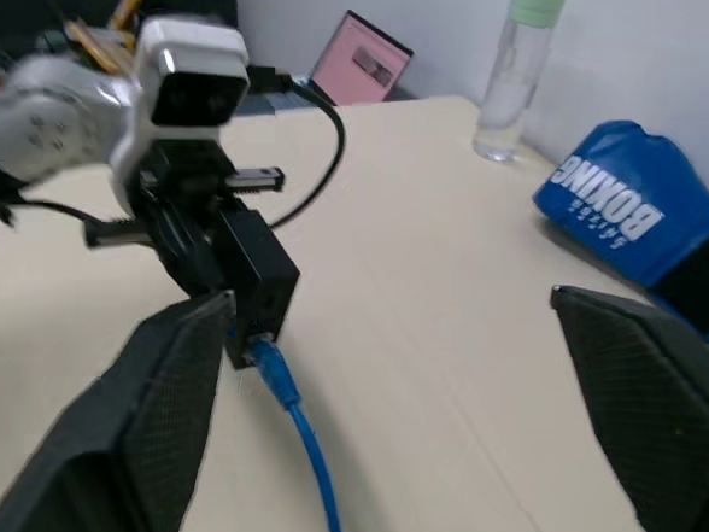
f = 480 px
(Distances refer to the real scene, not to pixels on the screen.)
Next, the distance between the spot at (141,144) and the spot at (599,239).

49.0 cm

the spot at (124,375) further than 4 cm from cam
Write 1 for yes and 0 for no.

1

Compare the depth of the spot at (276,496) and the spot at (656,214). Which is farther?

the spot at (656,214)

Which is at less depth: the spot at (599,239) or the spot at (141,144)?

the spot at (141,144)

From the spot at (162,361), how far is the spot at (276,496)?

29.0 cm

